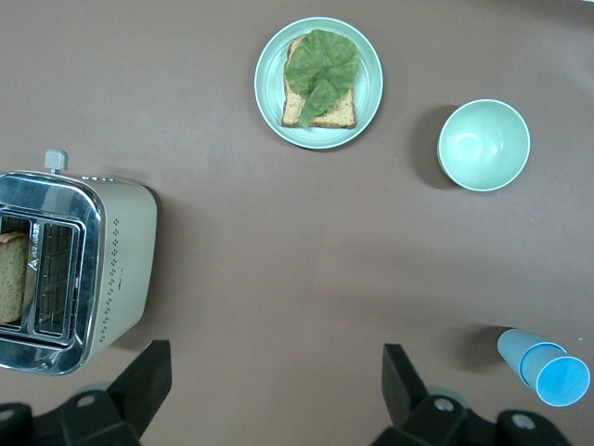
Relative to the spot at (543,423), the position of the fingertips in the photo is higher.
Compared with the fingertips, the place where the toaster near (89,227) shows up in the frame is higher.
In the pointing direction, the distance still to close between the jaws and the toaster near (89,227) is 26.6 cm.
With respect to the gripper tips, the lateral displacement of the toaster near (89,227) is 24.1 cm left.
